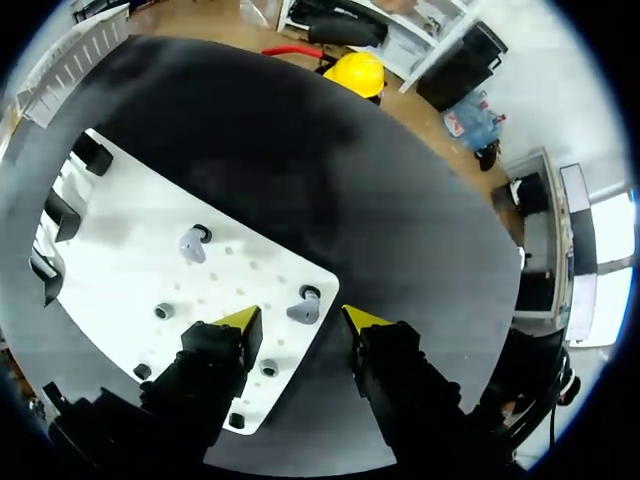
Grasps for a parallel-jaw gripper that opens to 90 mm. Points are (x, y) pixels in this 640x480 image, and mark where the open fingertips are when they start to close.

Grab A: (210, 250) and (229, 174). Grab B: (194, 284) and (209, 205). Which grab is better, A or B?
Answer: B

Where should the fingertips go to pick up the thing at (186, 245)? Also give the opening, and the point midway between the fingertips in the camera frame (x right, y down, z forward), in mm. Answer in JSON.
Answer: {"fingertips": [[177, 245], [226, 241]], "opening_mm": 34, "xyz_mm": [-67, 6, 121]}

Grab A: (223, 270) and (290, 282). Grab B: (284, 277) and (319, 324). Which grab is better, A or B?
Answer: B

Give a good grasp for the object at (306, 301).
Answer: [[289, 278], [317, 325]]

